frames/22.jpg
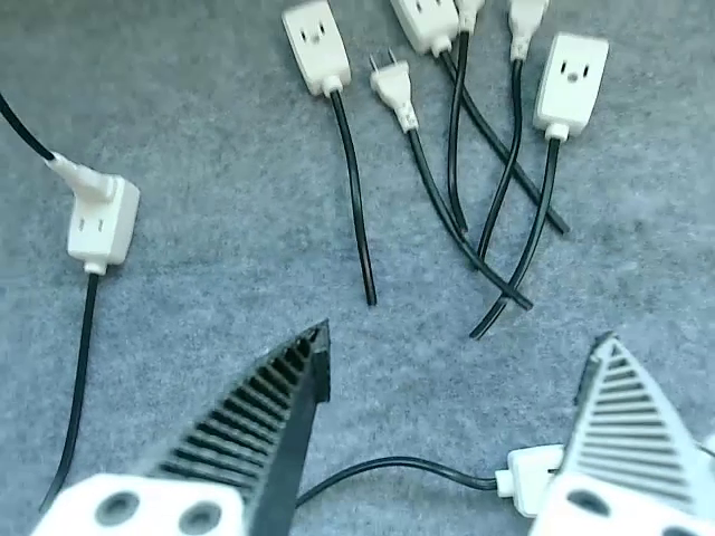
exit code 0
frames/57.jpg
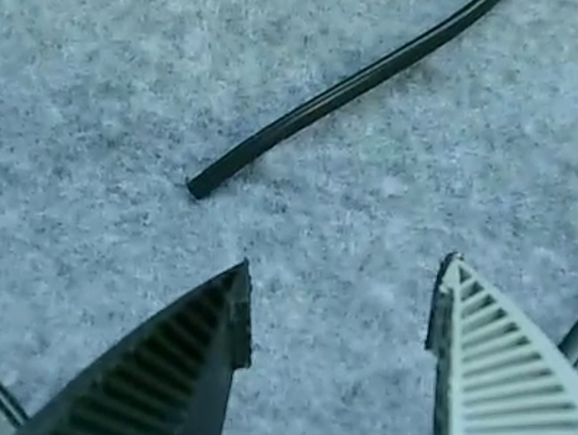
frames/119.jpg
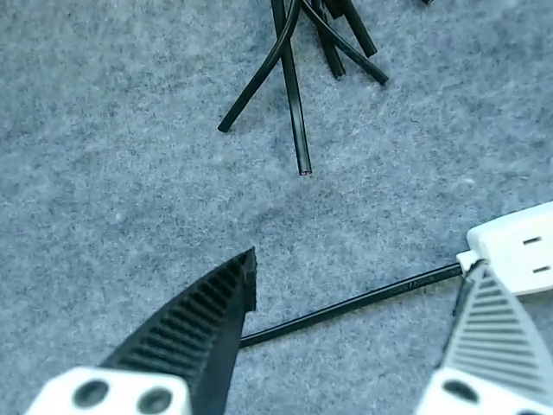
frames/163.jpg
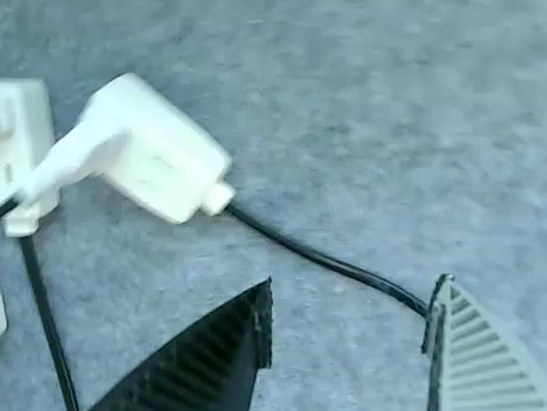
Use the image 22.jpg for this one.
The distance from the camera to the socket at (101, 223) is 29.1 centimeters.
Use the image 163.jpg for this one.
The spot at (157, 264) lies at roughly 21.7 centimeters from the camera.
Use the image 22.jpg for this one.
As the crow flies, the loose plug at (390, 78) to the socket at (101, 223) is 18.8 centimeters.
